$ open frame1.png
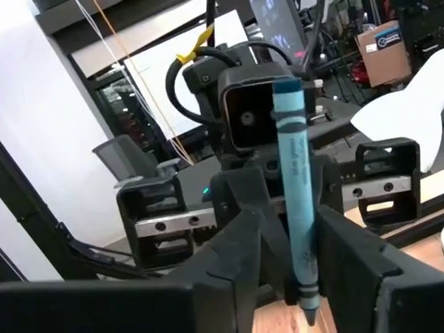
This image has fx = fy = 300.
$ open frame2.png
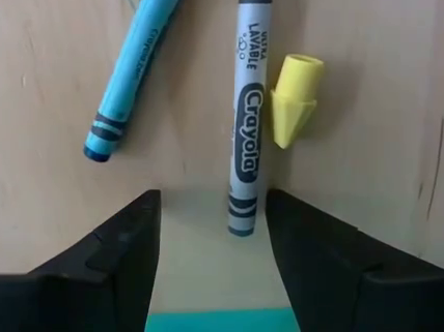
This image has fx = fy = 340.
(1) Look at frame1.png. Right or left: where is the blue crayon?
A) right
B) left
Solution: A
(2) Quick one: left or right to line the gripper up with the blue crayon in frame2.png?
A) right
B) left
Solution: B
